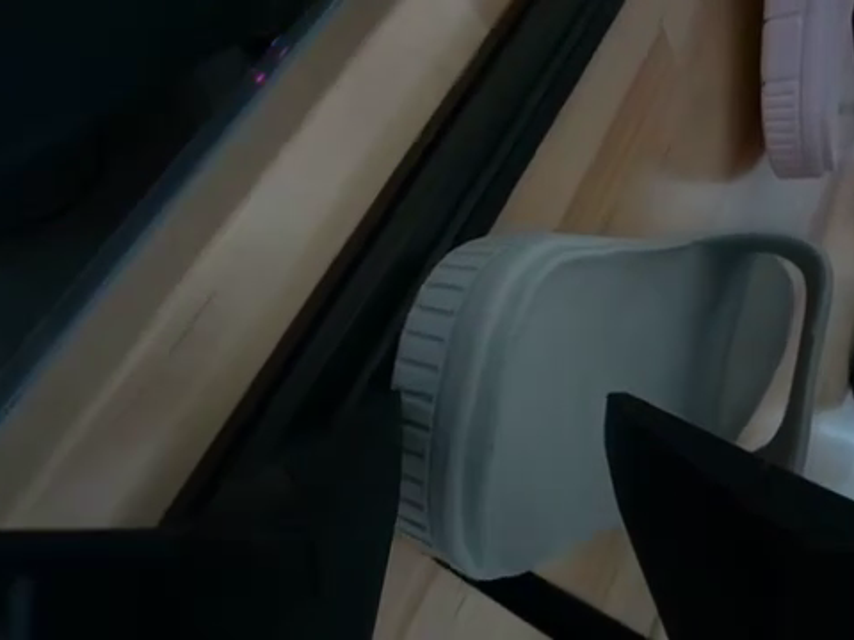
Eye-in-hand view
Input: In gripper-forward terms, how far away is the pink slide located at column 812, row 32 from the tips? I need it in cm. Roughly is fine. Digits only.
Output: 16
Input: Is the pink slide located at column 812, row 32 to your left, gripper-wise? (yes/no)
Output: no
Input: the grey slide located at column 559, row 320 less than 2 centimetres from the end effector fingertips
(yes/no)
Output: no
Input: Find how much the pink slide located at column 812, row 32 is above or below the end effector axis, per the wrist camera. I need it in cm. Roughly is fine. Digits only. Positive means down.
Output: -9
